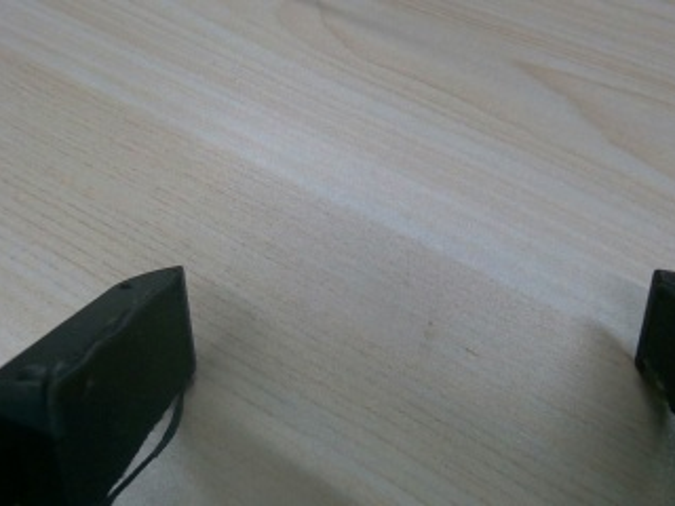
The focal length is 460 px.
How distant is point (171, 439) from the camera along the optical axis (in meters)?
0.102

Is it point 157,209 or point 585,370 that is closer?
point 585,370

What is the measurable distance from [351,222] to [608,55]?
0.113 meters

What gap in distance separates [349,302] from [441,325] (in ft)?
0.082

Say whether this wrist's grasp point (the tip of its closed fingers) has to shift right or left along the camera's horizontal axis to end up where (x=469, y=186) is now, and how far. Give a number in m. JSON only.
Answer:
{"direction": "right", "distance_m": 0.022}

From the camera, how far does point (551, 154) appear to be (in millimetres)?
138

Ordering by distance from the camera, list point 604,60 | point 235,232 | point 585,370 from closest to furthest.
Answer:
point 585,370
point 235,232
point 604,60

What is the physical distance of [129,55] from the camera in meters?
0.170

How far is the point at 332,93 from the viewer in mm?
155

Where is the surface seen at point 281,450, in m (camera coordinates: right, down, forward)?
(-0.013, 0.045, 0.106)

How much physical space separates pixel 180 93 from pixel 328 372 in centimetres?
10.8

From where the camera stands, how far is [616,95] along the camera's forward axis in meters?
0.147

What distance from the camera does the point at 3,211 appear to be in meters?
0.142

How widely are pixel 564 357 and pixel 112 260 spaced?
0.123m

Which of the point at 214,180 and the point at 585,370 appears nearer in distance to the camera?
the point at 585,370

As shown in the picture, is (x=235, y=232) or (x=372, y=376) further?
(x=235, y=232)

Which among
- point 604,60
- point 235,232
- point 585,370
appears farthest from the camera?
point 604,60

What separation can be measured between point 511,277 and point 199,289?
0.084 m

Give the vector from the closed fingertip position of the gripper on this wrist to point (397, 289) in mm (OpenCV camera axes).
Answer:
(-1, 3, 10)

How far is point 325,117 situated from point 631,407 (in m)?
0.119

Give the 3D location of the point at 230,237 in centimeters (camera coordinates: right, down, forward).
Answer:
(-3.0, -0.4, 13.3)

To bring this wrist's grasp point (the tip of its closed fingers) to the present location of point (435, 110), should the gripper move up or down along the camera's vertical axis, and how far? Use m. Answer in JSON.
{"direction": "up", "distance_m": 0.053}

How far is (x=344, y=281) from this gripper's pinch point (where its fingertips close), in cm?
2.0

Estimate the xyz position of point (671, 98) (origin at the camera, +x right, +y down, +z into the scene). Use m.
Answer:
(0.112, -0.052, 0.145)

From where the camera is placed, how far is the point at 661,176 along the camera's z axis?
0.131 metres

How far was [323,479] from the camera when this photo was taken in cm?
10.3

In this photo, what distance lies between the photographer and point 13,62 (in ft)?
0.563
